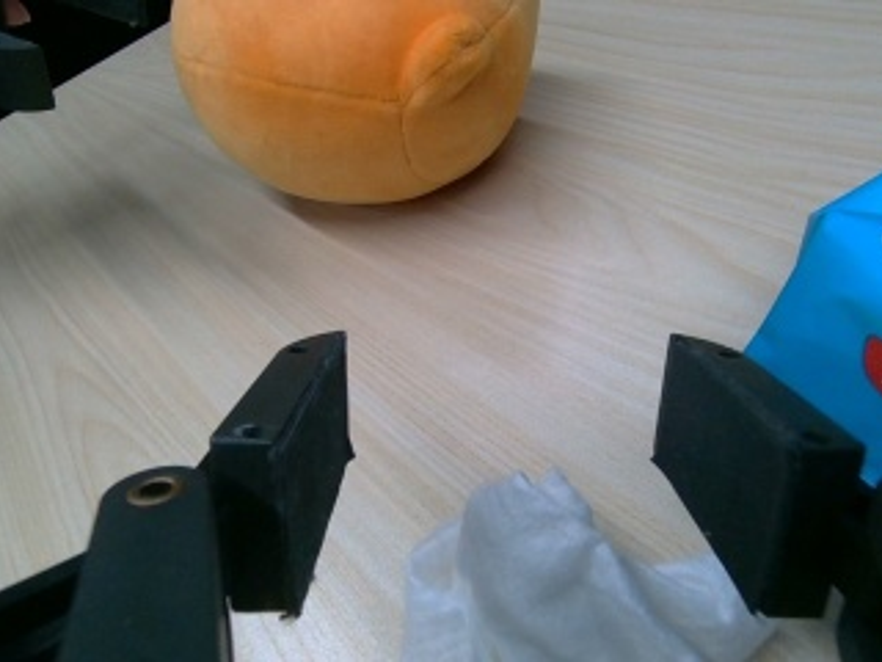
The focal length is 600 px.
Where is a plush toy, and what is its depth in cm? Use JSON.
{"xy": [354, 95], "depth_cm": 19.6}
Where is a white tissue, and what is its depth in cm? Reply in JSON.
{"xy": [525, 591], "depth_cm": 10.5}
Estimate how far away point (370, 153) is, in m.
0.211
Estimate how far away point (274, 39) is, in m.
0.193
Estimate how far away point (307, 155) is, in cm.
21.7
